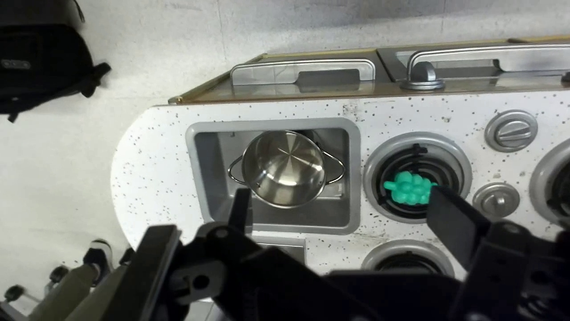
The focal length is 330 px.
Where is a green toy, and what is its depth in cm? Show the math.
Position in the image: (407, 189)
Opposite edges: (401, 204), (414, 173)
Span in pixels = sqrt((414 - 401)^2 + (204 - 173)^2) = 34 px
Physical span ≈ 4.2 cm
Distance from the camera = focal length * physical span / span in pixels = 330 * 4.2 / 34 = 40.8 cm
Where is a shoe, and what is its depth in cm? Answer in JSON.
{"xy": [97, 261], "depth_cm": 158.9}
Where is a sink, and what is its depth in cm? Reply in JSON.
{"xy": [353, 178], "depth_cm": 46.8}
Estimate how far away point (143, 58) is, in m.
1.11
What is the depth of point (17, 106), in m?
1.03
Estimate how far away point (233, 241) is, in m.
0.11
